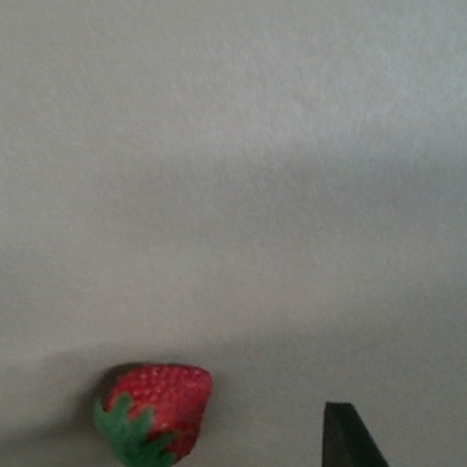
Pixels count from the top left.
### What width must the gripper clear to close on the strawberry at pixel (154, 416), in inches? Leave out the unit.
1.4

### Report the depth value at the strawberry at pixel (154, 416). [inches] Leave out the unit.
6.6

